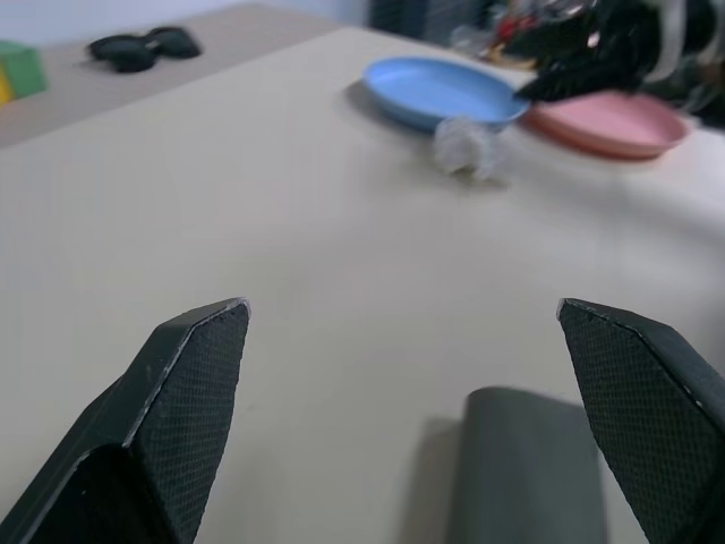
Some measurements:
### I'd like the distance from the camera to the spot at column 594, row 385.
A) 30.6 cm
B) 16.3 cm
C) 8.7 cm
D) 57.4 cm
C

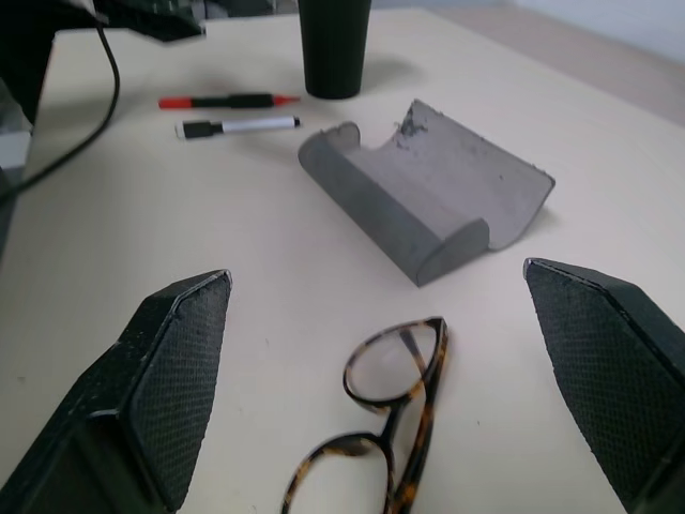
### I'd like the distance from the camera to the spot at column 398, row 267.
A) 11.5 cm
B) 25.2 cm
B

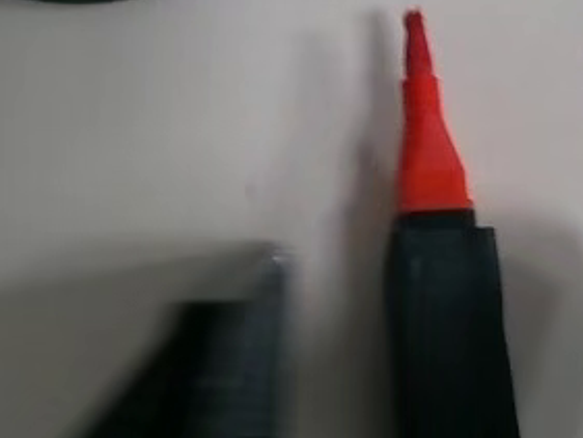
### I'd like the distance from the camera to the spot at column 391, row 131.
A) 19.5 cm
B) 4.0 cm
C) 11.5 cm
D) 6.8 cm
C

